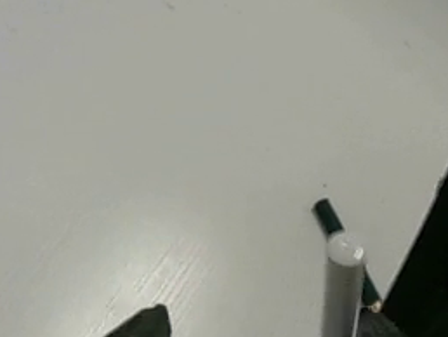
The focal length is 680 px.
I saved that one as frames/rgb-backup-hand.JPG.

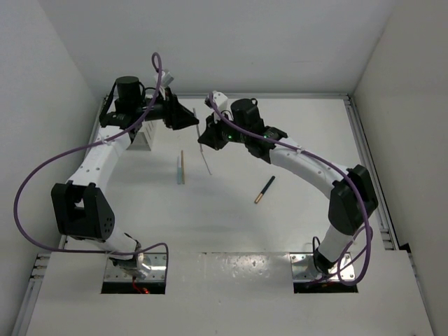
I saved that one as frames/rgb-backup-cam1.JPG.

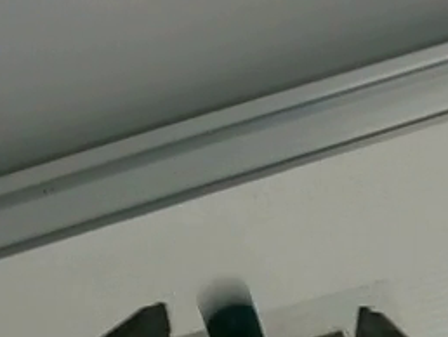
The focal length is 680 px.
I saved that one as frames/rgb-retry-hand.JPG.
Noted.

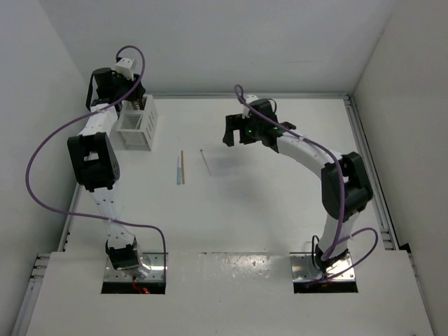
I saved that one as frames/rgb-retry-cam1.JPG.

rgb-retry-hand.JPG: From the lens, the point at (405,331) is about 30.3 cm away.
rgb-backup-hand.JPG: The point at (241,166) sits 54.3 cm from the camera.
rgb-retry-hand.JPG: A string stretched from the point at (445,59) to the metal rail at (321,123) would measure 7.8 cm.
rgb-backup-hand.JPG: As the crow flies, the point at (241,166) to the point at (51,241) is 16.1 cm.
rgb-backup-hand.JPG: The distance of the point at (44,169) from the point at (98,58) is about 11.1 cm.
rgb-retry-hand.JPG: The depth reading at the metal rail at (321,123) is 36.5 cm.
